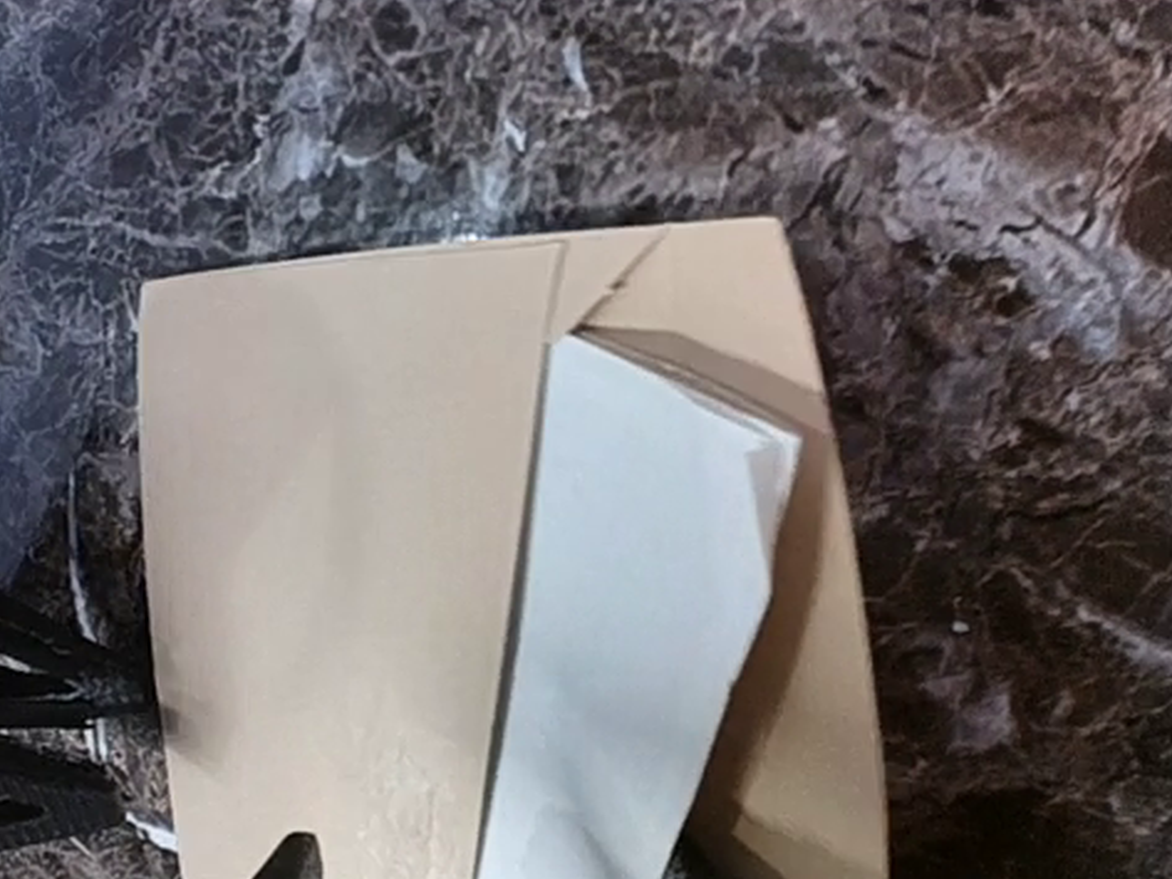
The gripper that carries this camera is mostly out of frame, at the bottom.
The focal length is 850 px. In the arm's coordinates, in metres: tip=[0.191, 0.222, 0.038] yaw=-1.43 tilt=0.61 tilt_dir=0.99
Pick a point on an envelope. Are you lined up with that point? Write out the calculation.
Envelope: pixel (343, 402)
Where the gripper would land, going straight down: (555, 801)
Offset right in the image: about -0.041 m
Offset up in the image: about 0.056 m
Image right, in the arm's axes = (cos(yaw), sin(yaw)) = (cos(-1.43), sin(-1.43)) = (0.140, -0.990)
Image up, in the arm's axes = (-sin(yaw), cos(yaw)) = (0.990, 0.140)
Move = offset right * image right + offset up * image up = -0.041 * (0.140, -0.990) + 0.056 * (0.990, 0.140) = (0.050, 0.048) m
New position = tip + move = (0.191, 0.222) + (0.050, 0.048) = (0.241, 0.270) m
Distance to move = sqrt(0.050^2 + 0.048^2) = 0.069 m
Lined up (within 0.02 m)? 0.069 >= 0.02, so no
